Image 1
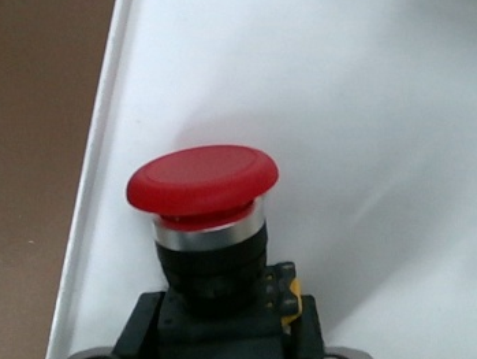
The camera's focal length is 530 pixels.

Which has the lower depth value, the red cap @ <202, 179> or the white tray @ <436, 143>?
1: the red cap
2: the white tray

1: the red cap

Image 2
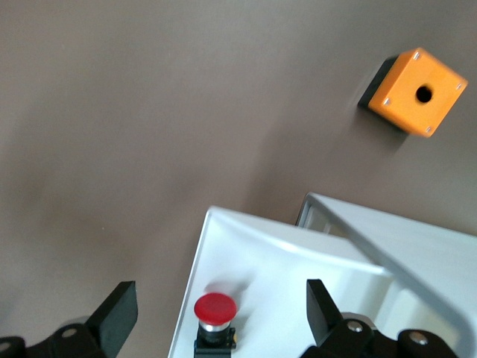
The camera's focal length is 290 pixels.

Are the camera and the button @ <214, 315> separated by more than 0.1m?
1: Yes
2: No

1: Yes

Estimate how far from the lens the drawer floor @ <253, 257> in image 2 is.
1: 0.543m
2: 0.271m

2: 0.271m

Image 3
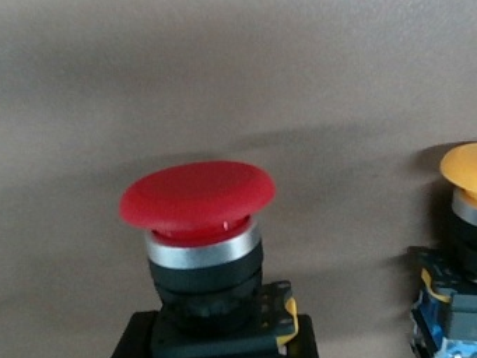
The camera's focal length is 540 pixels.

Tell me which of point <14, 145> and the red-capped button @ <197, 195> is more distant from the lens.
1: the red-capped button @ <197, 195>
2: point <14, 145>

2: point <14, 145>

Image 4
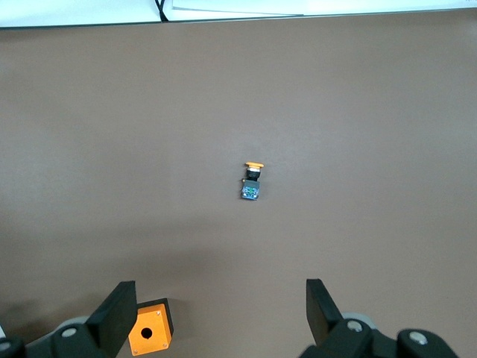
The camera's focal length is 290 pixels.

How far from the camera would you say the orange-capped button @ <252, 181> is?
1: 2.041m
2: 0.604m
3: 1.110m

2: 0.604m

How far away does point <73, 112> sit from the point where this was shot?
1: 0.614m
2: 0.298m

1: 0.614m

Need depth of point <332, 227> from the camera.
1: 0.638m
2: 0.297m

1: 0.638m

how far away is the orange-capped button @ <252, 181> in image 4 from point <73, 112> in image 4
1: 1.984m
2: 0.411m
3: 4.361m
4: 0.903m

2: 0.411m

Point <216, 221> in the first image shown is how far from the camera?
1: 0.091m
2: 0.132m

2: 0.132m

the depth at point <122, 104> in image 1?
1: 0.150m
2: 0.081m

1: 0.150m

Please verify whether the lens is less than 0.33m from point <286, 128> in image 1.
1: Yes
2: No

1: Yes

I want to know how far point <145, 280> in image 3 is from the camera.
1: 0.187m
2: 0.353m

1: 0.187m

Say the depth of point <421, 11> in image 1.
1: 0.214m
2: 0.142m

2: 0.142m

